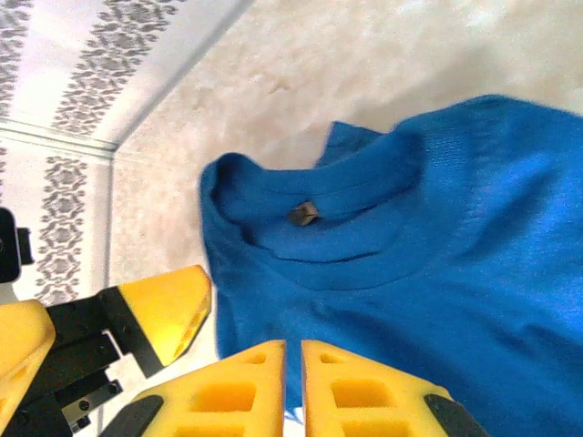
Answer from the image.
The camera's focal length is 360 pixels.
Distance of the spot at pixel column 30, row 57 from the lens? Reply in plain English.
Its depth is about 0.493 meters.

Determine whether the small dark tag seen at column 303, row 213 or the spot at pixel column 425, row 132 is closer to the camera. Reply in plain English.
The spot at pixel column 425, row 132 is nearer the lens.

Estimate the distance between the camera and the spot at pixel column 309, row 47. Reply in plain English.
Somewhere near 0.294 meters.

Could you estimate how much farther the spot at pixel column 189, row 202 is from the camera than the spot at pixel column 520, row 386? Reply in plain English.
It's 0.301 meters deeper.

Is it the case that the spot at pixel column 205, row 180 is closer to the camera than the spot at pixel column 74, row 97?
Yep.

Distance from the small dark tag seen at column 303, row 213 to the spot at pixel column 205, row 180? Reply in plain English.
Around 0.084 meters, point to point.

